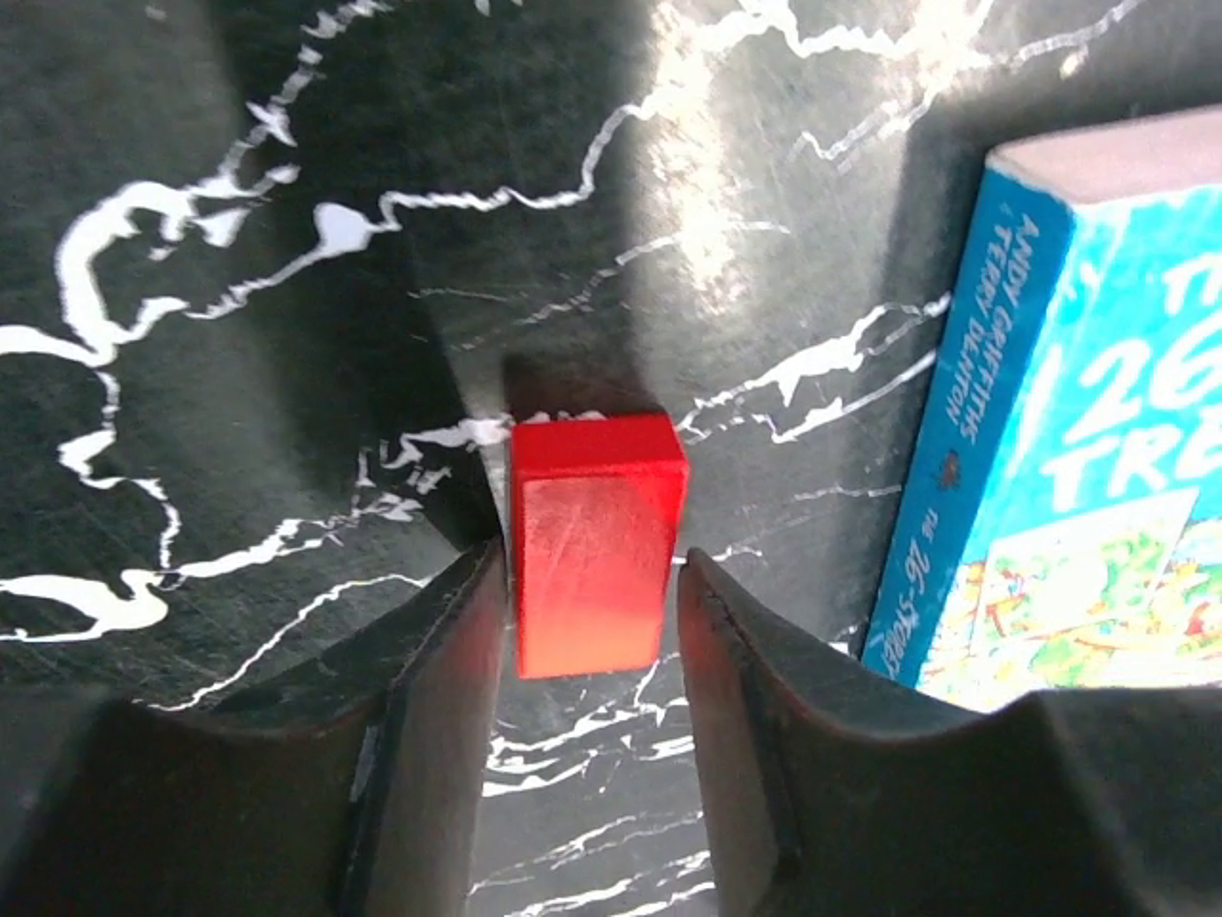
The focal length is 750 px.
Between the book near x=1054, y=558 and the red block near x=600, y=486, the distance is 90 millimetres.
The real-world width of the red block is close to 28 millimetres.
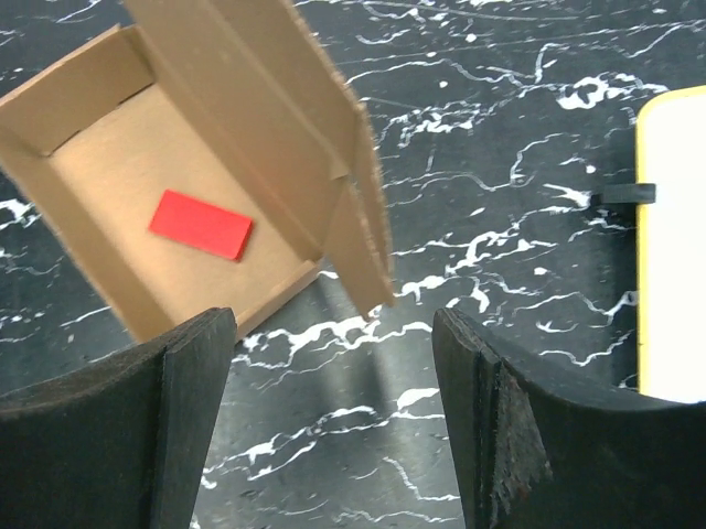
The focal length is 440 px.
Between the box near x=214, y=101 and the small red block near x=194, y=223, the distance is 81 millimetres.
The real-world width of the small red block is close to 28 millimetres.
